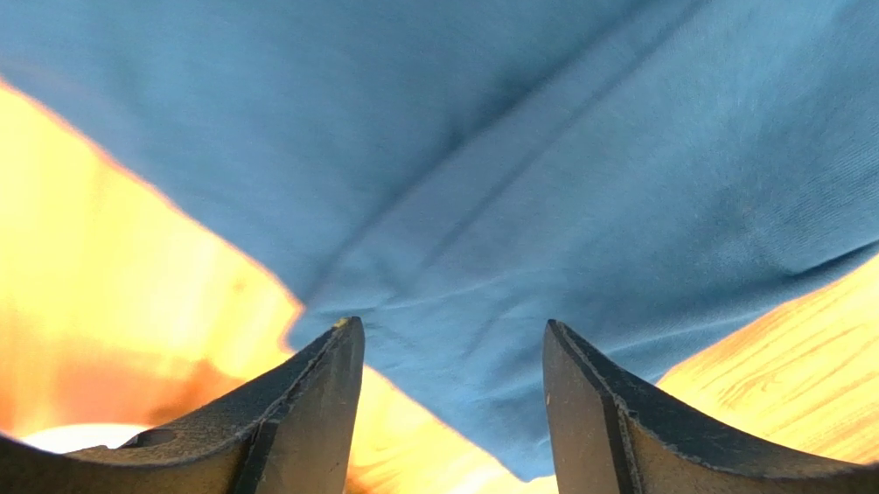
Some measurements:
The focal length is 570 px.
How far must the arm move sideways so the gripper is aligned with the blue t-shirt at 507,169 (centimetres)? Estimate: 1.6 cm to the right.
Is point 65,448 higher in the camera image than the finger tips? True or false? False.
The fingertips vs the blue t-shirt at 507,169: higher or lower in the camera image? The fingertips are lower in the camera image.
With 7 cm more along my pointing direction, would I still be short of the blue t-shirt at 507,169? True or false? false
